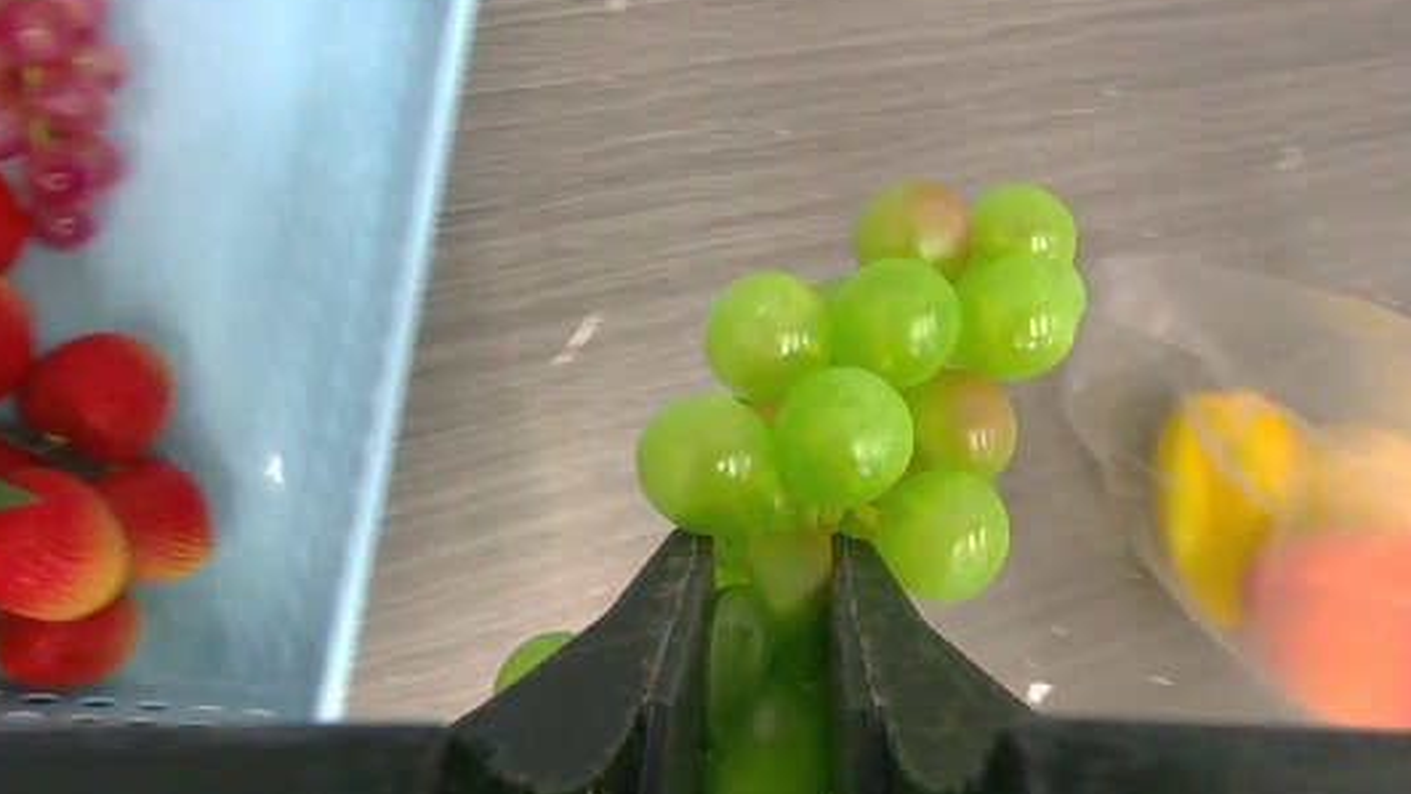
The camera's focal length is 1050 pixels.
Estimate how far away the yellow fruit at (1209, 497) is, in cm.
40.2
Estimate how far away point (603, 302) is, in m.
0.38
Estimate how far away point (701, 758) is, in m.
0.11
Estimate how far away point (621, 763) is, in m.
0.07
